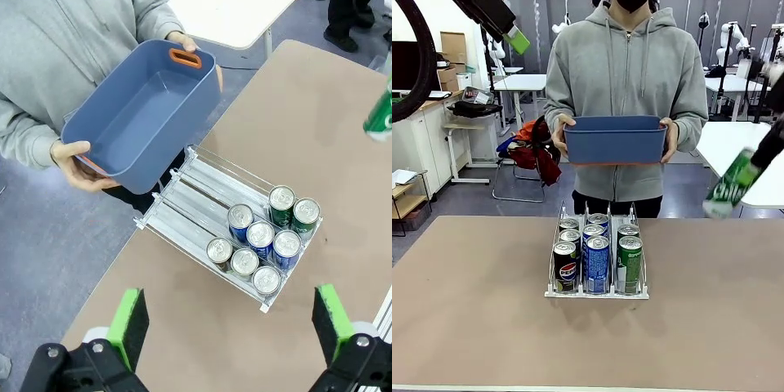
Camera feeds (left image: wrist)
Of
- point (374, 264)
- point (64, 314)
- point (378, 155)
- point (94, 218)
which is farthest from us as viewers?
point (94, 218)

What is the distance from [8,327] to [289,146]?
202.4 cm

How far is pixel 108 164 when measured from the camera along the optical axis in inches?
24.17

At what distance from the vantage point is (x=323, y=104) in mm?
809

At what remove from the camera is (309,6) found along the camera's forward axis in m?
2.287

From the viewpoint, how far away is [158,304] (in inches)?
27.64

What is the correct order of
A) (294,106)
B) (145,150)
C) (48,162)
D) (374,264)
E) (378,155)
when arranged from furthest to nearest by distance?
(294,106)
(378,155)
(374,264)
(48,162)
(145,150)

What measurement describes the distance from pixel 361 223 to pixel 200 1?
1079mm

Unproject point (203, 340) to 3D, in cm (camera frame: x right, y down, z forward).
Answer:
(1.0, 31.9, 64.7)

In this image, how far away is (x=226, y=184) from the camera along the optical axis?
774 millimetres

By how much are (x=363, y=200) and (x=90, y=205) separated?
1653mm

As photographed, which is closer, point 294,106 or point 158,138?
point 158,138

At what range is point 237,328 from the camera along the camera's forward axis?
2.102 ft

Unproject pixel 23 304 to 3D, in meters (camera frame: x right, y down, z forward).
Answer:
(-1.134, 0.692, 1.751)

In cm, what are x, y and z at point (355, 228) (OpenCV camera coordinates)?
(36.7, 7.6, 66.2)

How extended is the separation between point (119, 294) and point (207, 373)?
11.06 inches

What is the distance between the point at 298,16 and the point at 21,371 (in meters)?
3.332

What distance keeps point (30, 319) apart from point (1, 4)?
182.6 cm

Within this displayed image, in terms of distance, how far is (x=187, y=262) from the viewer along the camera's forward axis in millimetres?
725

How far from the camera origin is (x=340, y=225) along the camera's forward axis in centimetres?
67.4

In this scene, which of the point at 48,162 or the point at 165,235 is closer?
the point at 48,162

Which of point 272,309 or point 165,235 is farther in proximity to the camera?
point 165,235

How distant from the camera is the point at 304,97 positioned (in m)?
0.833
